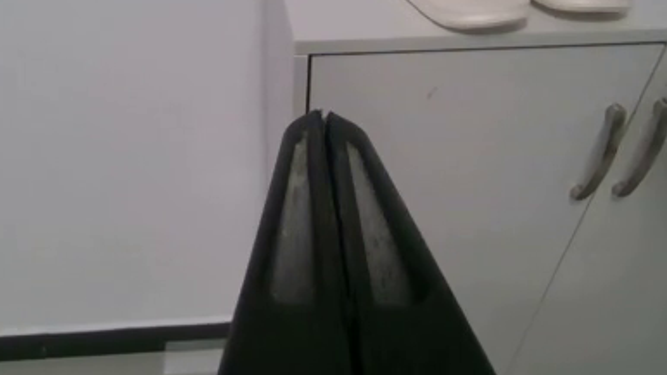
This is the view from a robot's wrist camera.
lens-to-spot at (600, 351) distance = 642 mm
greater camera distance (the handles located at (607, 152), the spot at (116, 336)) = the spot at (116, 336)
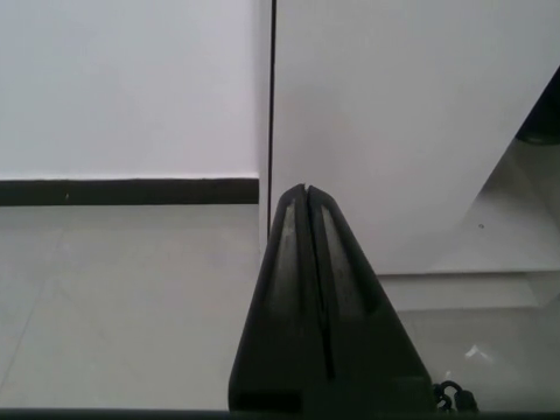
lens-to-spot at (168, 211) distance = 713 mm
greater camera distance (the spot at (177, 319), the spot at (219, 212)) = the spot at (219, 212)
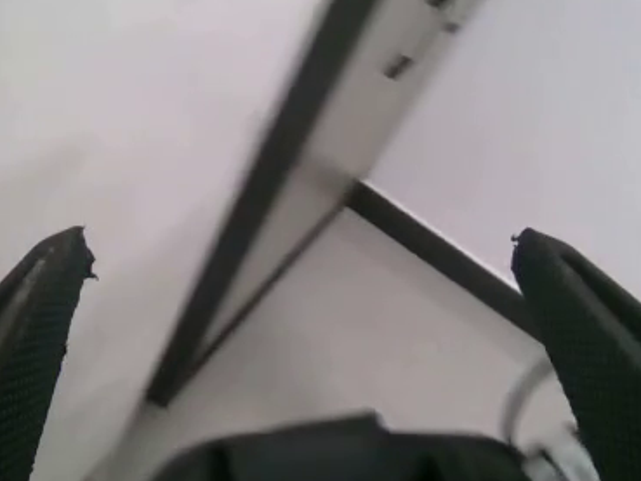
lens-to-spot at (546, 63) distance = 999 mm
greater camera distance (the spot at (193, 414), the spot at (523, 209)) = the spot at (523, 209)
